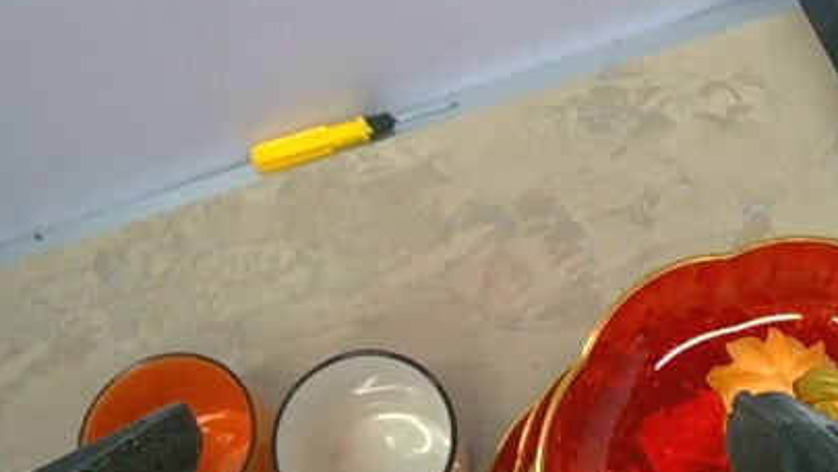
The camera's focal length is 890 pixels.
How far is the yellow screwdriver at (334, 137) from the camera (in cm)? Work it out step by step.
Real size ≈ 14.4 cm
Edges: (253, 161), (456, 103)
Size in the image = √((456 − 253)² + (161 − 103)²) = 211 px
Distance = focal length × real size ÷ size in the image = 890 × 14.4 ÷ 211 = 60.7 cm
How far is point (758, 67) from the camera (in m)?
0.620
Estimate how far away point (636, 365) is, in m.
0.275
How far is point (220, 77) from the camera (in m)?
0.550
